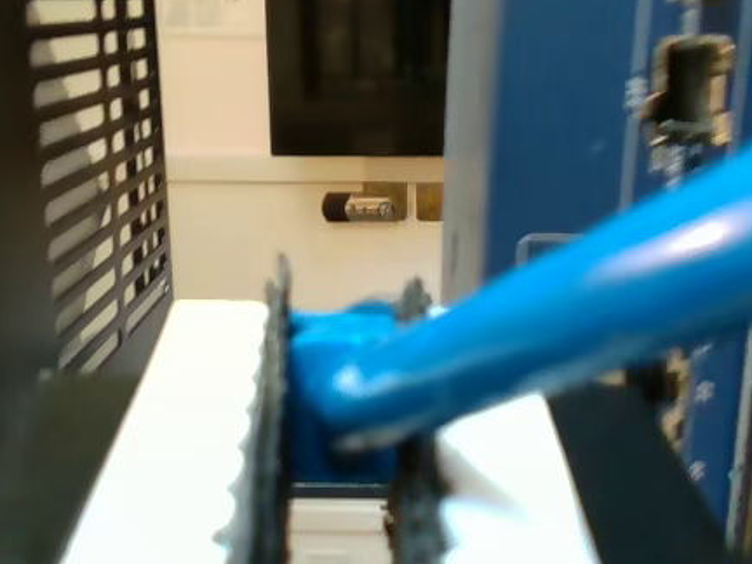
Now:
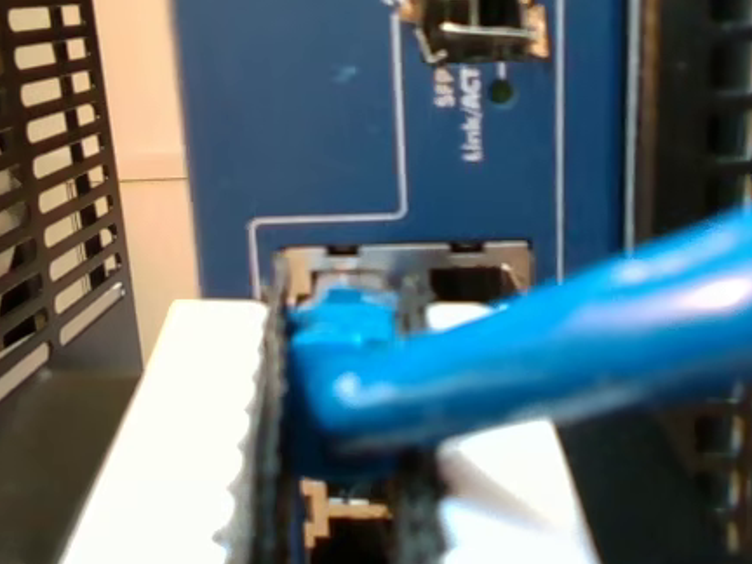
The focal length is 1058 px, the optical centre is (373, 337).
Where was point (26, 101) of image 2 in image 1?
[111, 116]
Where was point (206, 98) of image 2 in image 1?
[505, 157]
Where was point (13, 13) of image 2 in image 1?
[105, 38]
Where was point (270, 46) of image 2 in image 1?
[552, 127]
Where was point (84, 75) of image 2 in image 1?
[147, 93]
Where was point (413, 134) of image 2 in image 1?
[635, 186]
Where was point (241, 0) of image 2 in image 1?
[537, 99]
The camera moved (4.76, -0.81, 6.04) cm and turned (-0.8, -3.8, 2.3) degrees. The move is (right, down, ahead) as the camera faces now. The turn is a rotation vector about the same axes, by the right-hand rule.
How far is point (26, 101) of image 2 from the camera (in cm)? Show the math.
In image 1: (111, 116)
Lens distortion: small
With the camera's turn undone = (111, 116) rotated by (0.8, 3.8, -2.3) degrees = (175, 113)
Disparity in x = 175 − 26 = 149 px
Pixels from centre = 175 − 373 = -198 px
Depth = (focal length × move right − pixels from centre × move ahead) / disparity = (1058 × 4.76 − (-198) × 6.04) / 149 = (5036.08 − (-1195.92)) / 149 = 6232 / 149 = 41.8 cm
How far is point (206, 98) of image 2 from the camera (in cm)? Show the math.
In image 1: (505, 157)
Lens distortion: small
With the camera's turn undone = (505, 157) rotated by (0.8, 3.8, -2.3) degrees = (570, 133)
Disparity in x = 570 − 206 = 364 px
Pixels from centre = 570 − 373 = 197 px
Depth = (focal length × move right − pixels from centre × move ahead) / disparity = (1058 × 4.76 − 197 × 6.04) / 364 = (5036.08 − 1189.88) / 364 = 3846.2 / 364 = 10.6 cm
